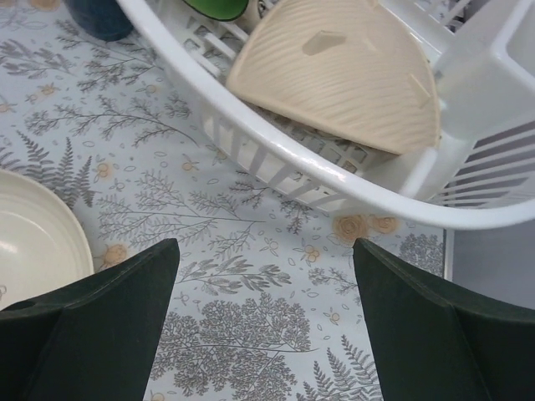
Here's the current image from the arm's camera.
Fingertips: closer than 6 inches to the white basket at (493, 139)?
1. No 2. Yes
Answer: 1.
